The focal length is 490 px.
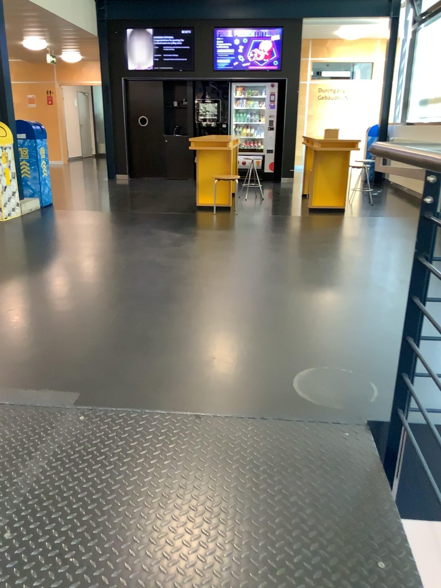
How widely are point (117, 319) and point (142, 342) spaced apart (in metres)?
0.36

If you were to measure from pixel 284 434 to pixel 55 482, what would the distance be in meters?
0.79

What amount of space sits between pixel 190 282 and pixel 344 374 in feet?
4.96

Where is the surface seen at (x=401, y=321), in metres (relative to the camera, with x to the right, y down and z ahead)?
(0.61, 0.11, 1.62)

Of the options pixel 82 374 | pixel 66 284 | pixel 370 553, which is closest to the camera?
pixel 370 553

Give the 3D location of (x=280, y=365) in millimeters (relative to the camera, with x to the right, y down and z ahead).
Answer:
(281, 360, 2264)

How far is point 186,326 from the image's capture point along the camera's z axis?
2.68 m

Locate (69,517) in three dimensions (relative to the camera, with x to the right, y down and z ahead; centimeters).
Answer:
(-42, 64, 137)

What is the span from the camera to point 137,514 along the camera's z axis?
54.3 inches

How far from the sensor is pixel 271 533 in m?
1.32

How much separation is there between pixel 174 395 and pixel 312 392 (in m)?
0.57

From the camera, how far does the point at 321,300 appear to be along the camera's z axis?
308 cm

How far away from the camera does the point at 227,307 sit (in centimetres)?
296

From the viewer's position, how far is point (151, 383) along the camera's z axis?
6.83ft

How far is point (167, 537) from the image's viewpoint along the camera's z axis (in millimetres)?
1303

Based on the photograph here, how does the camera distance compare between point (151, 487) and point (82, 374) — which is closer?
point (151, 487)

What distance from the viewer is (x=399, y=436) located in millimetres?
1675

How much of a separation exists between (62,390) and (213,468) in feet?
2.61

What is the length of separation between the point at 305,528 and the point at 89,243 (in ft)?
11.8

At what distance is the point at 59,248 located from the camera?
4328mm

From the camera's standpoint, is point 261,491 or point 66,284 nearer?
point 261,491

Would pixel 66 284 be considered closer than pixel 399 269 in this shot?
Yes

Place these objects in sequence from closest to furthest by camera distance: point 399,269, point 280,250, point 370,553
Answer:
point 370,553
point 399,269
point 280,250
